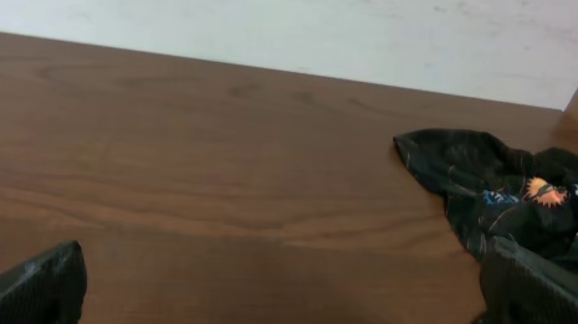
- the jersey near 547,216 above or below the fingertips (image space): Above.
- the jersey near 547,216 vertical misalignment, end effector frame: Down by 16.0 cm.
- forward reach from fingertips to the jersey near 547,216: 23.2 cm.
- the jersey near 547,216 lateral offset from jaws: Right by 24.6 cm.
